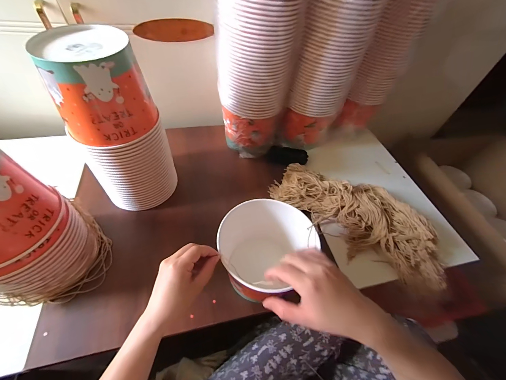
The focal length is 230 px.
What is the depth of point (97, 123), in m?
0.370
